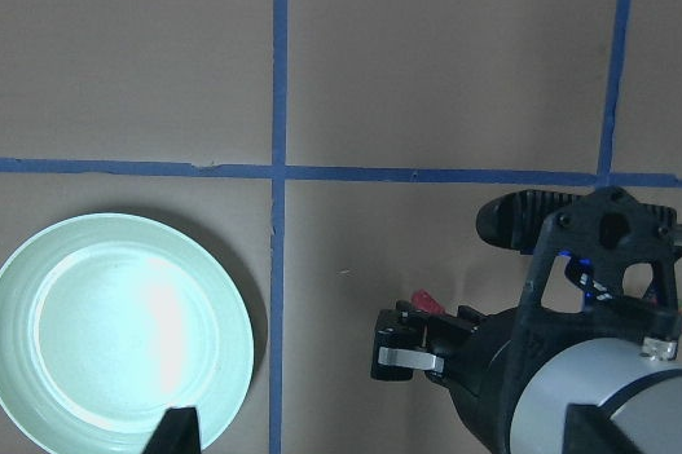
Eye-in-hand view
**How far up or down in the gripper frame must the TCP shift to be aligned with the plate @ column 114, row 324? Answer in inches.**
down 2.3

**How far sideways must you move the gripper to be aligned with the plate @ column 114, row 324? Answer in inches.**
left 7.3

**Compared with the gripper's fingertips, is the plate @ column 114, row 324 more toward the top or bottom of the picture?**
top

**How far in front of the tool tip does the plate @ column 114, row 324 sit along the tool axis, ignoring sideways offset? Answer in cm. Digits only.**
28.5

